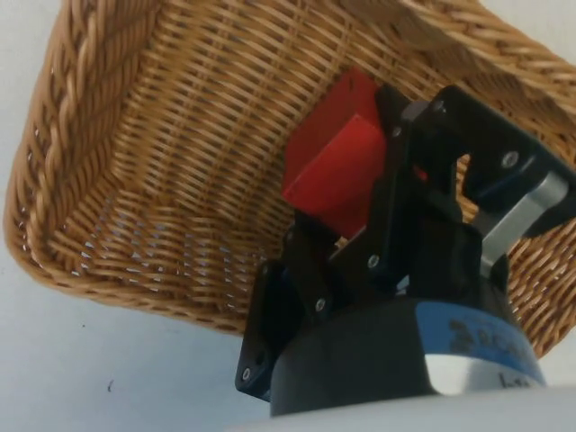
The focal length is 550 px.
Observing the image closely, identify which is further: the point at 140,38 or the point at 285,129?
the point at 285,129

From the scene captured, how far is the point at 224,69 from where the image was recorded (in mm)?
250

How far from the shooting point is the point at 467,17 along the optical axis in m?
0.202

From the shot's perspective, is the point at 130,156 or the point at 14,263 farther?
the point at 14,263

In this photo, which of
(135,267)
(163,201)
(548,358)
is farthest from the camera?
(548,358)

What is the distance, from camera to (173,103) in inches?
10.11

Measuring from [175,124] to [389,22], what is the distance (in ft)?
0.357

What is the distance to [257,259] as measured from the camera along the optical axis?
0.306 metres

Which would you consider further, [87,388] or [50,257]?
[87,388]

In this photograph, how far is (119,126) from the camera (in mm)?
259

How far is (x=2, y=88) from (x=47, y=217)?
0.073m

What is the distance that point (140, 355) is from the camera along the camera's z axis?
394 millimetres

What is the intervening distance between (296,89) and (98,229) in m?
0.117

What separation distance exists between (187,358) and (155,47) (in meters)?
0.239

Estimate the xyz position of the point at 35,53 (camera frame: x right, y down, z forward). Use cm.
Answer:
(-11.4, -7.7, 24.7)

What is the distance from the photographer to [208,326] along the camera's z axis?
27.9 cm

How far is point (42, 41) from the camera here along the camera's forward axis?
0.800ft

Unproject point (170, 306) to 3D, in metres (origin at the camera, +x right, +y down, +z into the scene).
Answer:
(-0.058, 0.039, 0.268)

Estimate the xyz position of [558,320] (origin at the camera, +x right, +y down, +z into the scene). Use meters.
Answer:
(0.156, 0.055, 0.320)

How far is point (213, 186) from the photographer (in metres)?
0.290

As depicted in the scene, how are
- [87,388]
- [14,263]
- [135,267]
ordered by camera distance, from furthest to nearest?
1. [87,388]
2. [14,263]
3. [135,267]

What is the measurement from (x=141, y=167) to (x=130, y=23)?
85 mm
